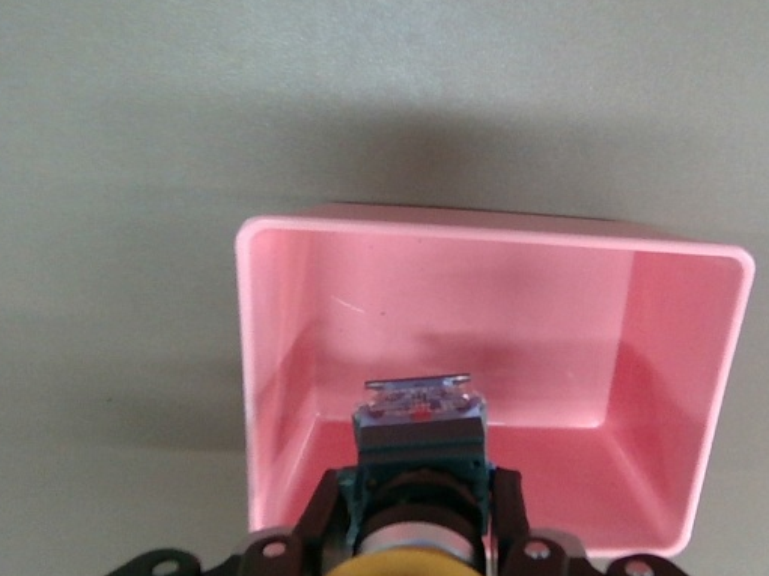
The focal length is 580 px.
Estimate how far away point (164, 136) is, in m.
0.210
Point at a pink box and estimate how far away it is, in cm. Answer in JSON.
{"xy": [595, 330], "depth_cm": 24.7}
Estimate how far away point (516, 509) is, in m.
0.135
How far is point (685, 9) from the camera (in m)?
0.213
